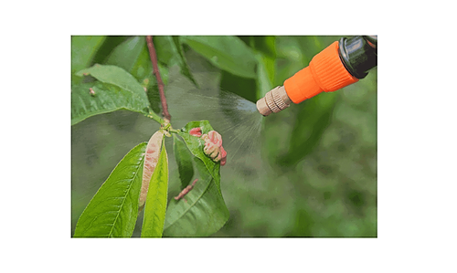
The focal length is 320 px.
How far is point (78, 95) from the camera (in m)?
0.274
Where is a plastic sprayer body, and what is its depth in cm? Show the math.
Location: (324, 73)
Endpoints: (258, 110), (377, 43)
Size in the image = sqrt((377 - 258)^2 + (110 - 43)^2) = 137 px
True size: about 10.2 cm
Depth = focal length * true size / size in the image = 320 * 10.2 / 137 = 23.8 cm
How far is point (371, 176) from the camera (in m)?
0.283
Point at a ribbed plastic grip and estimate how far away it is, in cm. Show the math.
Location: (319, 76)
Endpoints: (287, 94), (342, 63)
Size in the image = sqrt((342 - 287)^2 + (94 - 63)^2) = 63 px
True size: about 4.8 cm
Depth = focal length * true size / size in the image = 320 * 4.8 / 63 = 24.4 cm
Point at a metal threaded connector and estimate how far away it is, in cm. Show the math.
Location: (273, 101)
Endpoints: (258, 110), (286, 94)
Size in the image = sqrt((286 - 258)^2 + (110 - 94)^2) = 32 px
True size: about 2.6 cm
Depth = focal length * true size / size in the image = 320 * 2.6 / 32 = 26.0 cm
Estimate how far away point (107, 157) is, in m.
0.275
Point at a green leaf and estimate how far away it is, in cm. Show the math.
Location: (156, 198)
Endpoints: (151, 236), (164, 141)
Size in the image = sqrt((164 - 151)^2 + (236 - 141)^2) = 96 px
True size: about 8.1 cm
Depth = focal length * true size / size in the image = 320 * 8.1 / 96 = 27.0 cm
